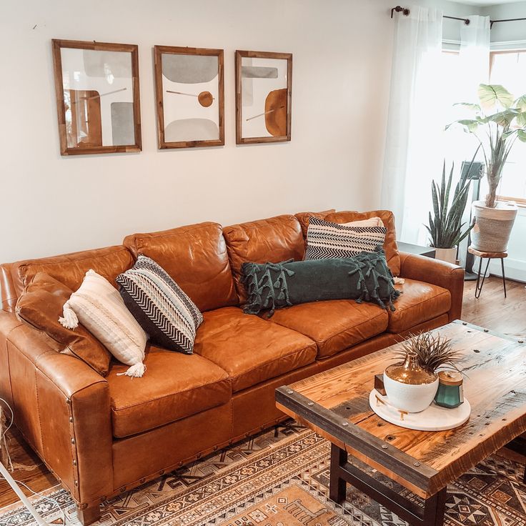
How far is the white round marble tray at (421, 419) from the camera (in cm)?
211.1
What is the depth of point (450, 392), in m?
2.148
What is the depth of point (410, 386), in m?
2.104
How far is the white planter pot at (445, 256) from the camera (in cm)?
487.1
